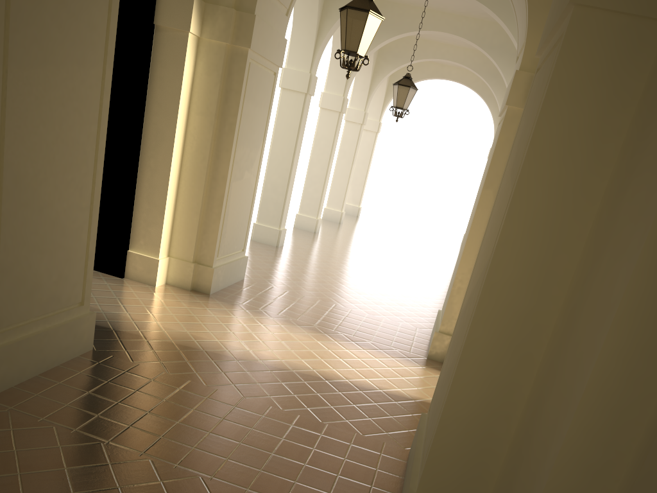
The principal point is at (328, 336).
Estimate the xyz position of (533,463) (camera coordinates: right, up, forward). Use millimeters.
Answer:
(1112, -692, 3048)

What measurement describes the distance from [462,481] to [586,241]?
178 cm

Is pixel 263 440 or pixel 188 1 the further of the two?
pixel 188 1

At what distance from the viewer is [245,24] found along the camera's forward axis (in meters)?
7.66

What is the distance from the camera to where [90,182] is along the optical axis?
5265mm

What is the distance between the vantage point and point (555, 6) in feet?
12.4

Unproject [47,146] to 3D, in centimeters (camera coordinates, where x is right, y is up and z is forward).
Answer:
(-230, 155, 459)

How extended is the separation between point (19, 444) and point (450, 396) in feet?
10.4

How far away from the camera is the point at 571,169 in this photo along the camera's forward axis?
3.24 metres

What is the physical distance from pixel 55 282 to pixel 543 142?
14.0ft

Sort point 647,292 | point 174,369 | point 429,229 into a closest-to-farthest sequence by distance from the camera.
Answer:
point 647,292, point 174,369, point 429,229

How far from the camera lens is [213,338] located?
23.3ft

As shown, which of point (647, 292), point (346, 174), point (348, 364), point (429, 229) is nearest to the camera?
point (647, 292)

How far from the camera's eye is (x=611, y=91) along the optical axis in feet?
10.2

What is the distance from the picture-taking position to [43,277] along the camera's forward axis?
5.01 m

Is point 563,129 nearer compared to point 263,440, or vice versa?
point 563,129

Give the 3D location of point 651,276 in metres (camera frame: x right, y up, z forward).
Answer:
(1.37, 0.25, 2.38)

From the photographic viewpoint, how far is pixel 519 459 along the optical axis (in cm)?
338

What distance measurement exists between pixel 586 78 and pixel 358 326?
616cm

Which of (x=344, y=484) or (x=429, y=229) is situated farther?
(x=429, y=229)

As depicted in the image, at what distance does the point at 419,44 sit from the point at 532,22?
13336 mm

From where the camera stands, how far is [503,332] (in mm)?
3572

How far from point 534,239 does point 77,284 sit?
168 inches
